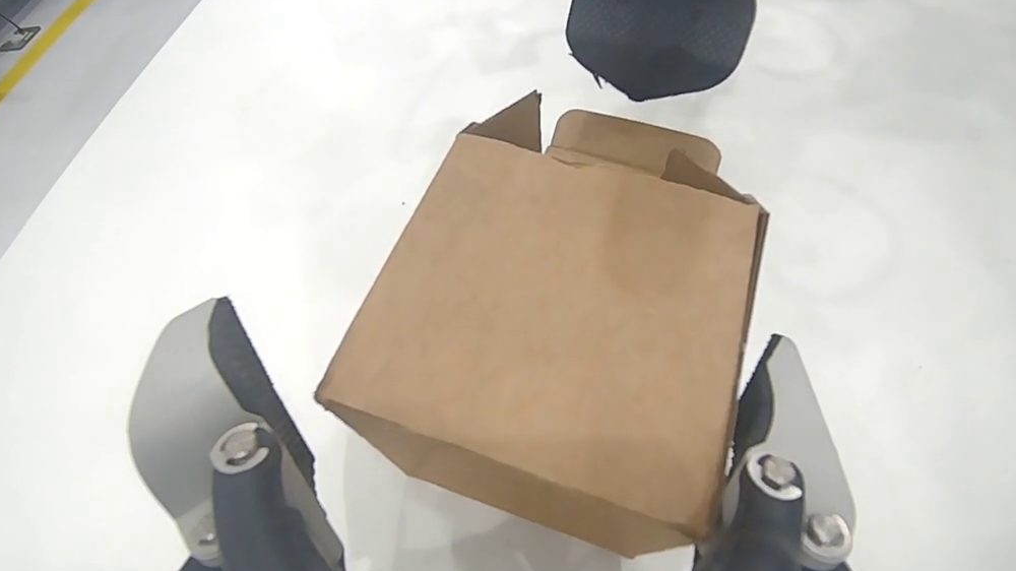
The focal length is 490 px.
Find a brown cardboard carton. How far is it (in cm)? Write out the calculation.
Position in the image: (552, 340)
Endpoints: (394, 246), (738, 376)
Apparent size = √((738 - 394)² + (376 - 246)²) = 368 px
Actual size ≈ 8.0 cm
Depth = focal length · actual size / apparent size = 490 · 8.0 / 368 = 10.7 cm
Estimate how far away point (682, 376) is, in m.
0.097
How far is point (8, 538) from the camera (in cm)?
16.0
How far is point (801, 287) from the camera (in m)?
0.199
